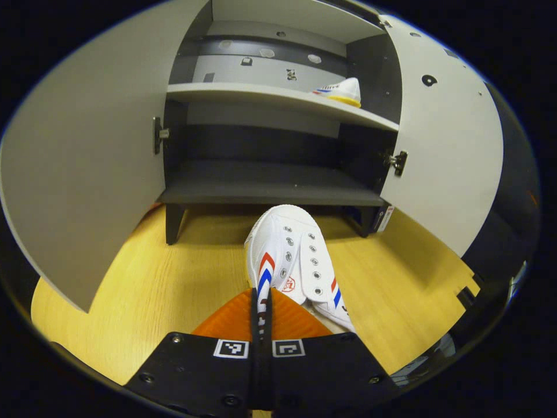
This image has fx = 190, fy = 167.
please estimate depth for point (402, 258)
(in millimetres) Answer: roughly 379 millimetres
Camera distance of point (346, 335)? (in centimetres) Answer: roughly 6.6 centimetres
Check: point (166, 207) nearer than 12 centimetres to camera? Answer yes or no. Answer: no
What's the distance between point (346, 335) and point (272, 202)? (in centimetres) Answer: roughly 25.5 centimetres
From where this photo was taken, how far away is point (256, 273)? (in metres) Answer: roughly 0.150 metres
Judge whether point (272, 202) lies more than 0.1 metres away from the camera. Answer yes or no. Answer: yes
